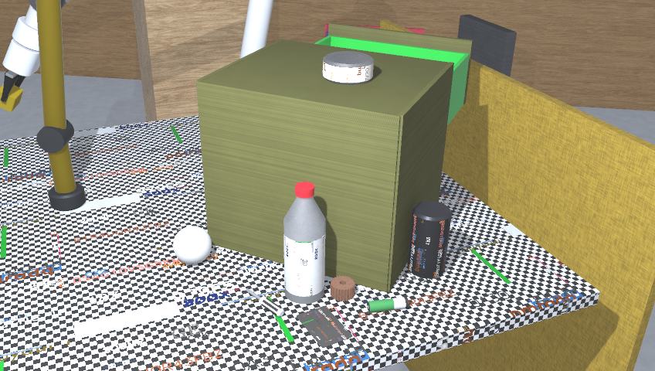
| distance from camera to the gear seen at 342,288 | 1051 millimeters |
| the surface at 246,243-the card seen at 324,326 closer to camera | the card seen at 324,326 |
| the screwdriver seen at 268,304 range from camera | 1026 millimeters |
| farther one between the can seen at 429,239 and the surface at 154,115 | the surface at 154,115 |
| farthest of the surface at 20,148 and the surface at 222,145 | the surface at 20,148 |
| measured depth of the surface at 269,197 | 1100 millimeters |
| the surface at 341,359 range from camera | 938 millimeters |
| the surface at 457,221 observed depth | 1298 millimeters |
